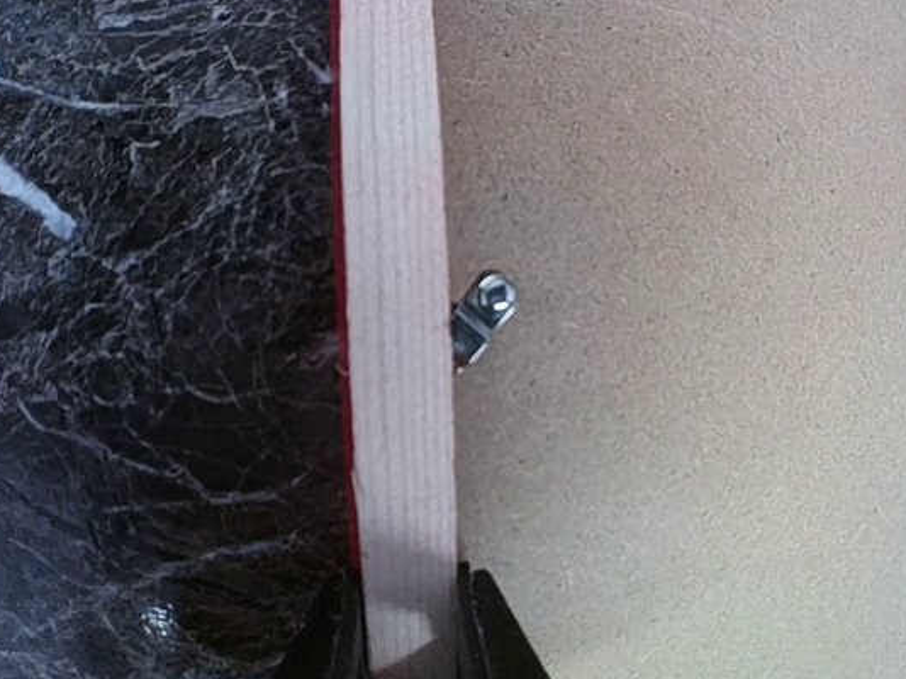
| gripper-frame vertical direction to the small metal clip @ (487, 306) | up |
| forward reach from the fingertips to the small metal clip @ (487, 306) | 3 centimeters |
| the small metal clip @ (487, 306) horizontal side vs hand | right |
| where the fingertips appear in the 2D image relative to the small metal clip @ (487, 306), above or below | below |
